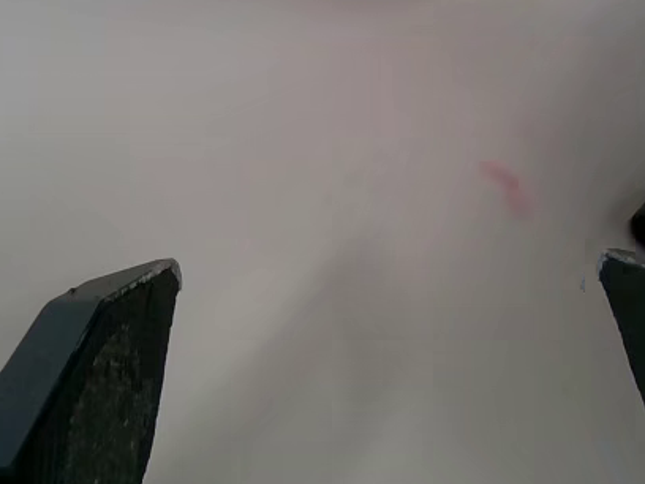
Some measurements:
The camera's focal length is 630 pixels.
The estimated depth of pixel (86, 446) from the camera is 6.7 centimeters.
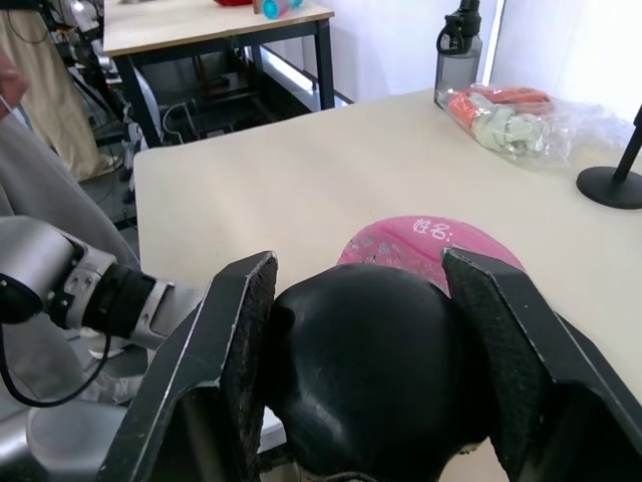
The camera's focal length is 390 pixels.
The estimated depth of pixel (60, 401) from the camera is 42.9 centimeters.
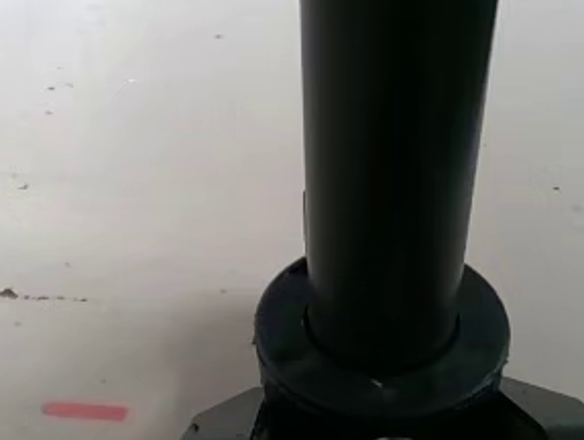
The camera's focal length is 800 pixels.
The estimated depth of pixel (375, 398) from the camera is 7.8 centimeters.
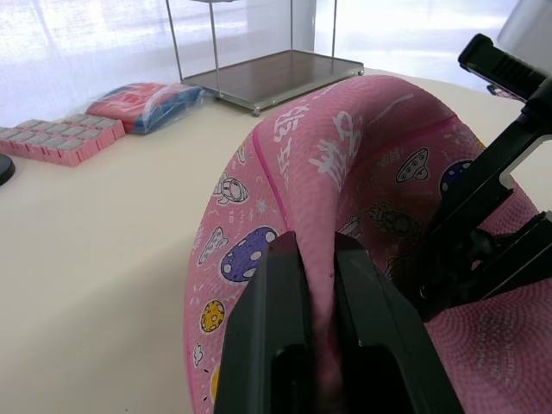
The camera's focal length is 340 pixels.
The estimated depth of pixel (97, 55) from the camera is 52.1 centimeters.
